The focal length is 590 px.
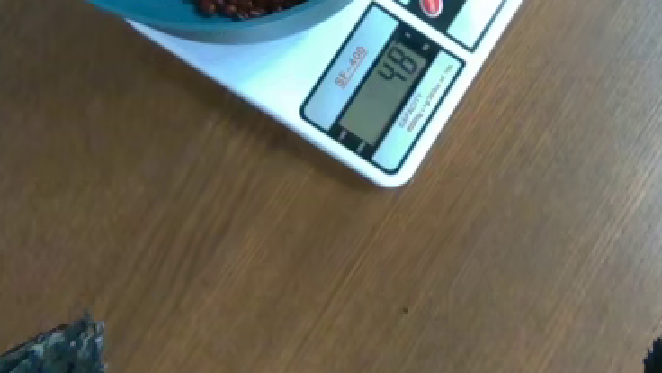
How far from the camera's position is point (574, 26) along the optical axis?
0.975ft

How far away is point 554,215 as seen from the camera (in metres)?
0.288

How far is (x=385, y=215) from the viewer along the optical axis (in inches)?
11.58

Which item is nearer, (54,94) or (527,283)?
(527,283)

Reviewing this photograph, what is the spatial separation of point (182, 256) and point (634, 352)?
228 mm

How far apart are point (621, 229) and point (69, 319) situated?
0.278 metres

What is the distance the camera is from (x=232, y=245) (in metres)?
0.298

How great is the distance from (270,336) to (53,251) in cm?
11.7

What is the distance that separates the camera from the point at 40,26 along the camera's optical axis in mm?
320

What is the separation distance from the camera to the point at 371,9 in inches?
11.17

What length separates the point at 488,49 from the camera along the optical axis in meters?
0.285

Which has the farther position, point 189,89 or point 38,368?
point 189,89

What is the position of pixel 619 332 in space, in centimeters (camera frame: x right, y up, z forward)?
(14.3, -7.2, 28.0)

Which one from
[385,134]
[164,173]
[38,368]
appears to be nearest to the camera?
[38,368]

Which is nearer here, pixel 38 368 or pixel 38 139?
pixel 38 368

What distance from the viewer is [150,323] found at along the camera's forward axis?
0.297m

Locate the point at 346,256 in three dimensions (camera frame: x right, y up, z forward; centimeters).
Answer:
(0.8, -3.5, 29.3)

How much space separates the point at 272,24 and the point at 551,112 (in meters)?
0.162

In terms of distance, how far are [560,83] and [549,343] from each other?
0.132 m

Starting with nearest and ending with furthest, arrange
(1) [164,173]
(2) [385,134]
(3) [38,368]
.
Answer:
(3) [38,368]
(2) [385,134]
(1) [164,173]

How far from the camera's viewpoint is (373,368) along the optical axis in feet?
0.941

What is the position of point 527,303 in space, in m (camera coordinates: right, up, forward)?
(0.098, -0.058, 0.284)

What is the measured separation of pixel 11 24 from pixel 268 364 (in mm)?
224
